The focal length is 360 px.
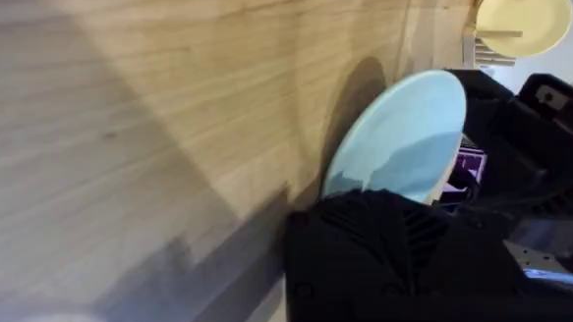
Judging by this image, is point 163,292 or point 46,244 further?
point 163,292

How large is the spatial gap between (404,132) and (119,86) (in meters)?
0.157

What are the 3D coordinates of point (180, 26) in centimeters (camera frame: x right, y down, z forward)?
(-2.4, -3.0, 8.1)

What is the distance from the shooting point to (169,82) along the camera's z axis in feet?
0.268

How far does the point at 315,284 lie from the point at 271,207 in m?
0.033

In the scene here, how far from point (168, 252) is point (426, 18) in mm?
279

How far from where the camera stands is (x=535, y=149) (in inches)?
9.40

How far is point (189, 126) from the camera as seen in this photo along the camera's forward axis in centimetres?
9.0

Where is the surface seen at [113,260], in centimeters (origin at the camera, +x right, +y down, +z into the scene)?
(-3.9, 2.3, 8.0)

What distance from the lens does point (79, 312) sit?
75 mm

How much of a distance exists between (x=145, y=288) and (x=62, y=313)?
0.85 inches

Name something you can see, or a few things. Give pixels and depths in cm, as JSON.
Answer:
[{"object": "dish rack", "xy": [481, 49], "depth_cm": 55.8}, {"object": "cream plate", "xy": [525, 19], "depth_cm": 50.7}]

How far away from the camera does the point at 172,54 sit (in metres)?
0.081

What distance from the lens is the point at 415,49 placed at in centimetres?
28.5

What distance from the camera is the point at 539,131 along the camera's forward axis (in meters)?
0.237

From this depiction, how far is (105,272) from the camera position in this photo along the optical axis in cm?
7.9

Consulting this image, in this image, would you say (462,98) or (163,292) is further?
(462,98)

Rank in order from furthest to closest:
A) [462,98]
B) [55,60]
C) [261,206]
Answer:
[462,98]
[261,206]
[55,60]
